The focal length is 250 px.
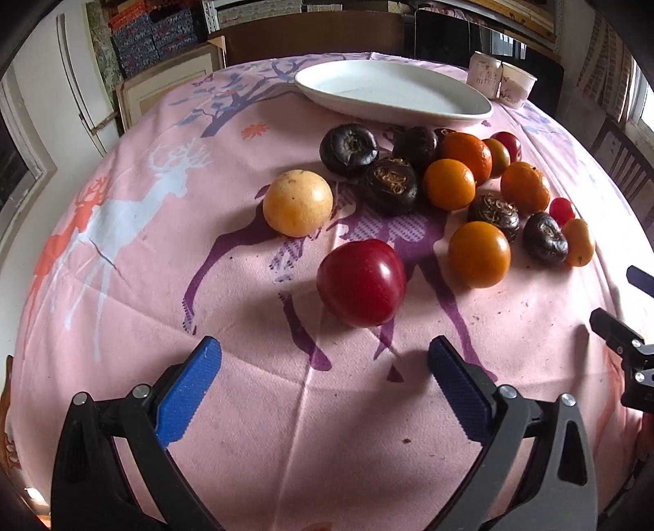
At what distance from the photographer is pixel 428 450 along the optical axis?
0.08m

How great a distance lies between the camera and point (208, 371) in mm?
96

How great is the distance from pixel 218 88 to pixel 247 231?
41.4 cm

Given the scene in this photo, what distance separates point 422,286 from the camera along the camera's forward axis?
0.13 metres

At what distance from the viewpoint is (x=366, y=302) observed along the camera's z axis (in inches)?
3.88

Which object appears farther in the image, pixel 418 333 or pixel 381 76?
pixel 381 76

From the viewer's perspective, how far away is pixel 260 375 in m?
0.11

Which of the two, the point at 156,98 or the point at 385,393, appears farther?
the point at 156,98

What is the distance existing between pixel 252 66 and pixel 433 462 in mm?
680

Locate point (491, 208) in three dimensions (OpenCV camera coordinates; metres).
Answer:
(0.109, -0.039, 0.134)

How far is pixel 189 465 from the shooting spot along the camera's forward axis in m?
0.08

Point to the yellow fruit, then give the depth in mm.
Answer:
(297, 203), 134 mm

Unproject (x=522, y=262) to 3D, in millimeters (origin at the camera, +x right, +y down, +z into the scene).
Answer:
(139, -5, 135)

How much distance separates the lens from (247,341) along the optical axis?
0.394 feet

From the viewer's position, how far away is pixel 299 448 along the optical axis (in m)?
0.09

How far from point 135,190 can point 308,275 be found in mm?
208

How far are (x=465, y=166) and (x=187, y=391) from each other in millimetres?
199

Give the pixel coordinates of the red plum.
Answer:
(361, 283)

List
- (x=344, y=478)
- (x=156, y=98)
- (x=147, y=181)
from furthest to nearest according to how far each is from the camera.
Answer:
(x=156, y=98), (x=147, y=181), (x=344, y=478)
